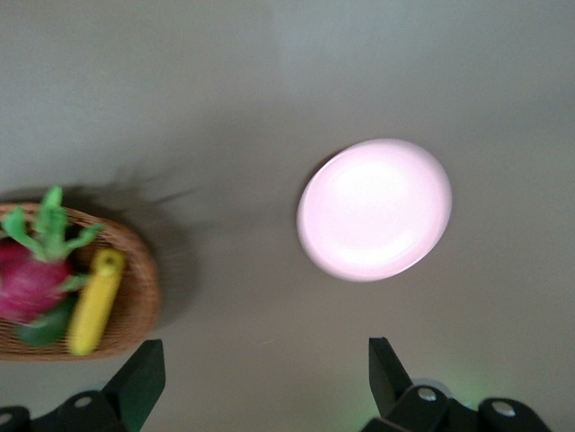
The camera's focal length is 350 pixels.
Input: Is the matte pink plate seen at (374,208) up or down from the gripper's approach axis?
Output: To aim directly at the matte pink plate seen at (374,208), the end effector must shift, in its own frame, up.
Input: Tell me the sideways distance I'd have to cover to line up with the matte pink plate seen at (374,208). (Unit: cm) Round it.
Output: The lateral offset of the matte pink plate seen at (374,208) from the gripper fingertips is 13 centimetres right.
